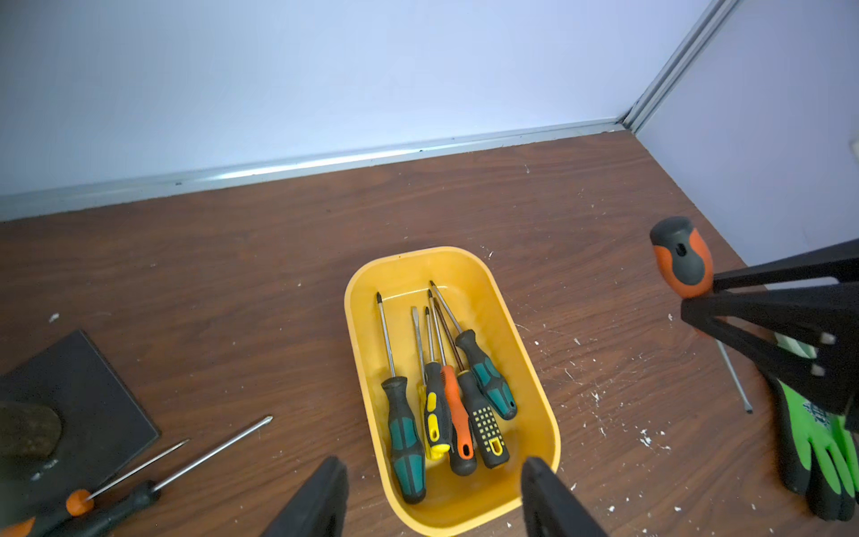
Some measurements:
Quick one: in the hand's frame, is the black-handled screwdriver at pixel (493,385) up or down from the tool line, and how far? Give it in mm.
You'd move 143 mm down.
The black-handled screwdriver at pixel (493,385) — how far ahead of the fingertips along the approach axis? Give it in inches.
Approximately 7.2 in.
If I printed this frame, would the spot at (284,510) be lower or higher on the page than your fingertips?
The spot at (284,510) is lower in the frame.
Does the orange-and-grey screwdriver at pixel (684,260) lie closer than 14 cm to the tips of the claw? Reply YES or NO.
NO.
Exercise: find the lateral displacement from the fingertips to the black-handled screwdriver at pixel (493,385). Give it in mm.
Close to 68 mm right.
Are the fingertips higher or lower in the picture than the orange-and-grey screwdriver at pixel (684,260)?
The fingertips are lower in the picture.
